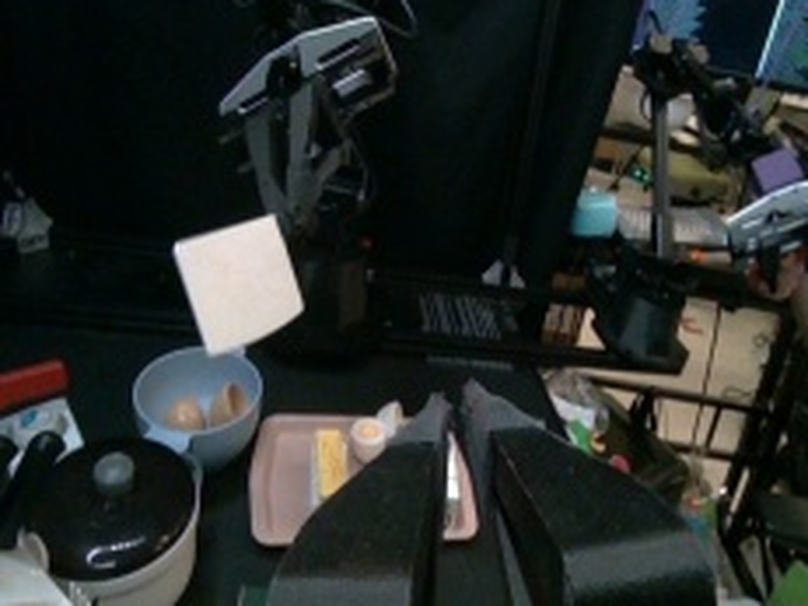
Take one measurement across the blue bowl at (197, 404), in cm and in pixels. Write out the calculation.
Physical size ≈ 10.7 cm
Edge pixels: (145, 370), (256, 429)
Size in the image = √((256 − 145)² + (429 − 370)²) = 126 px
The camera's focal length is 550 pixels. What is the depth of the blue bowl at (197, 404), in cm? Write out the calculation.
Distance = focal length × physical size / size in the image = 550 × 10.7 / 126 = 46.7 cm
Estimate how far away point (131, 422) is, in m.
0.481
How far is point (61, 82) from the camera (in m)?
0.620
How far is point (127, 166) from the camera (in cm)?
66.1
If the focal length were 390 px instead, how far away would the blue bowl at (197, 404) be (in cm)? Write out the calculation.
Distance = focal length × physical size / size in the image = 390 × 10.7 / 126 = 33.1 cm
